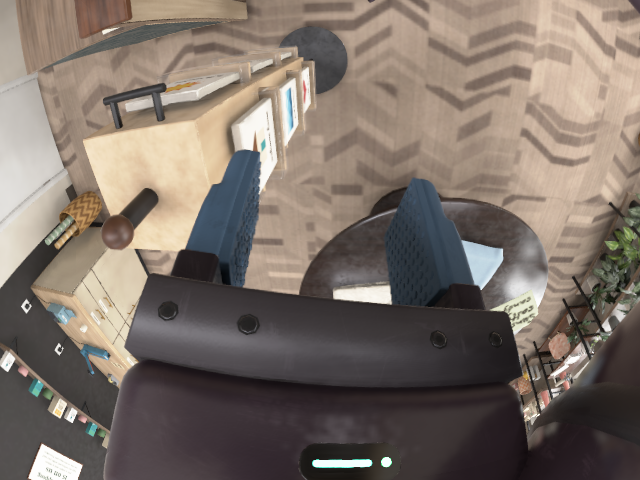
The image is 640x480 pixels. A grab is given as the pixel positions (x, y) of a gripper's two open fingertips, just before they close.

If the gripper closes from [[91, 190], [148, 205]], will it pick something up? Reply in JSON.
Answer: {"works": false, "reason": "misses"}

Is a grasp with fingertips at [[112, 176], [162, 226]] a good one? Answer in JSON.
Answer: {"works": false, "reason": "misses"}

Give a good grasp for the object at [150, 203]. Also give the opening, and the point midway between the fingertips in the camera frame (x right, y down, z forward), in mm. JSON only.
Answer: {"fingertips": [[102, 199], [152, 241]], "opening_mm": 68, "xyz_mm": [-189, -19, 265]}

